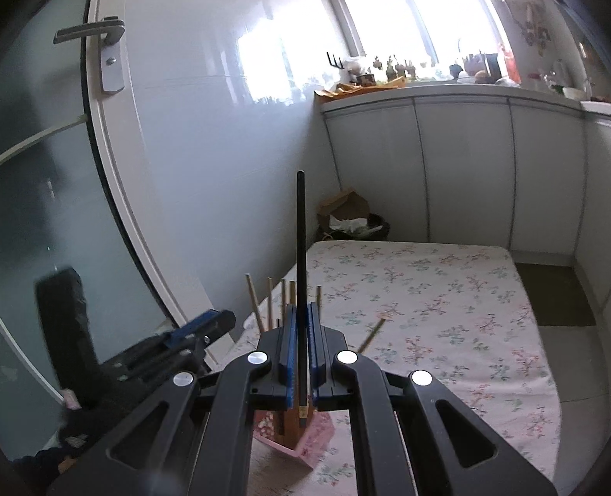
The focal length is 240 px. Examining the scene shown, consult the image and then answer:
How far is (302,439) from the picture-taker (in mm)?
176

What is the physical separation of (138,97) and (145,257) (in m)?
0.349

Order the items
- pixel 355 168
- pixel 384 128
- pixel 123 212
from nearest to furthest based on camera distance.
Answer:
pixel 123 212
pixel 384 128
pixel 355 168

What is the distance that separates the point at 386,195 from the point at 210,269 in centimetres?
78.5

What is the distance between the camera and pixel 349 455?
212 millimetres

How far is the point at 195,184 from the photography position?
0.500 meters

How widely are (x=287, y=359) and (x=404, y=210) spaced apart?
3.348 ft

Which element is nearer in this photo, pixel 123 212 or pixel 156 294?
pixel 123 212

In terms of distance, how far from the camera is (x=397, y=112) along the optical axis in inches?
30.72

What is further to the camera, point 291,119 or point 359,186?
point 359,186

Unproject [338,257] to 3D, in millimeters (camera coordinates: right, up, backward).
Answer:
(89, -25, -649)

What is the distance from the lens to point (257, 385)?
0.220ft

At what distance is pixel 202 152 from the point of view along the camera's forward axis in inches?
19.82

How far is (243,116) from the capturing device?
0.592 m

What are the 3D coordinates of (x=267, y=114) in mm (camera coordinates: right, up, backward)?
(-120, 424, -670)

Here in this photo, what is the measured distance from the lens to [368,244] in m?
0.669

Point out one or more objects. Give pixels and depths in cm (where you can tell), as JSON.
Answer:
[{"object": "glossy wall", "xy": [213, 125], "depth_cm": 51.7}, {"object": "slim black chopstick", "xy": [301, 237]}]

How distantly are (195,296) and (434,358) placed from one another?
41.3 centimetres
